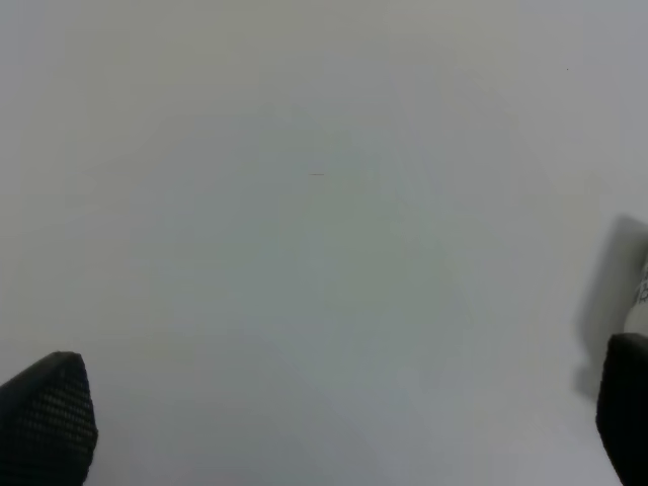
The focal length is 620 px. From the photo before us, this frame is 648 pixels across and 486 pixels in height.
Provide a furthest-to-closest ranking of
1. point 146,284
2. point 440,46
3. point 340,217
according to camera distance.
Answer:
point 440,46, point 340,217, point 146,284

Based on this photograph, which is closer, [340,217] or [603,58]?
[340,217]

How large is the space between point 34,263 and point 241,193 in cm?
14.1

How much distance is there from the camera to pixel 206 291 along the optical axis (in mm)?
397

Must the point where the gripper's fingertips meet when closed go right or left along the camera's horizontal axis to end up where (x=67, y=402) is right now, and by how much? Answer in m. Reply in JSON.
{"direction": "left", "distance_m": 0.051}

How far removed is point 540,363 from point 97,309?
27.7cm

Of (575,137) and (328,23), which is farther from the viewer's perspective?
(328,23)

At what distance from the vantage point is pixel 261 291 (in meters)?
0.400

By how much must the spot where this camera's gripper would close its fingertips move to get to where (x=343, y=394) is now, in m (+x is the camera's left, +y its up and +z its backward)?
(-0.006, -0.061, -0.247)

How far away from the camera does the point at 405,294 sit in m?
0.406

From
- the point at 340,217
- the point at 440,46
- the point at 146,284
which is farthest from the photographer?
the point at 440,46

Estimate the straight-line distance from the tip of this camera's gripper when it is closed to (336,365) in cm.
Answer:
26.0

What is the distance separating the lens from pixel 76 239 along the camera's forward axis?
41.1 centimetres

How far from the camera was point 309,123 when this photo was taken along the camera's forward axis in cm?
48.1

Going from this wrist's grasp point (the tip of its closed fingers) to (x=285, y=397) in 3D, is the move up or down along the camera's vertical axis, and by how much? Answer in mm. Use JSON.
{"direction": "down", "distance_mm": 62}

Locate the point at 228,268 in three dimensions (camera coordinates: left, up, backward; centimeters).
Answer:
(6.5, -1.6, -40.7)

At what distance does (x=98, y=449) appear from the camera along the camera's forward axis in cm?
34.0

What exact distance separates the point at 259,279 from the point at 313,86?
0.183 metres

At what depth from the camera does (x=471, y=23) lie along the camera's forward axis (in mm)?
560

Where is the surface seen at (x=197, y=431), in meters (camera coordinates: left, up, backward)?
(0.073, -0.105, -0.349)

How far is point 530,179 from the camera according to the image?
46.6cm

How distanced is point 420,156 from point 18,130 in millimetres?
298

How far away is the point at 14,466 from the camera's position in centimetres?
9.9

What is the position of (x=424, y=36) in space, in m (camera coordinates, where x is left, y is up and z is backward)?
(-0.086, 0.182, -0.545)

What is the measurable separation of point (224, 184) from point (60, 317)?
14.0 centimetres

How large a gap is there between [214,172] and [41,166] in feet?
0.394

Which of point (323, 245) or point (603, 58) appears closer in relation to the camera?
point (323, 245)
